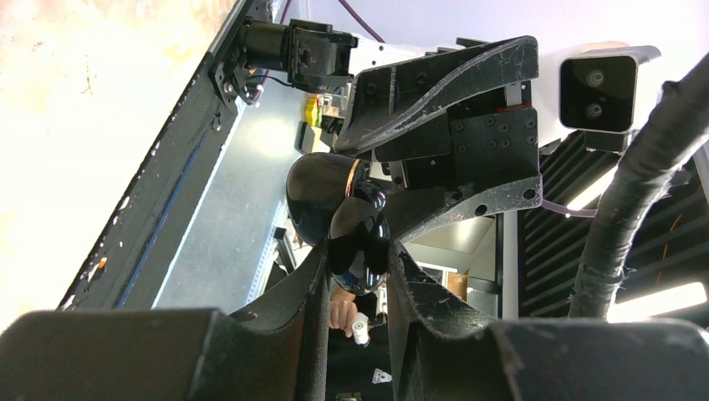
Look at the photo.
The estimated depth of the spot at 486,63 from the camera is 188 mm.
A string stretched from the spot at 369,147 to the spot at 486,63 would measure 82 mm.
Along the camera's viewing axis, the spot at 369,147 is 164 mm out.
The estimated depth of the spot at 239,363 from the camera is 42 mm.
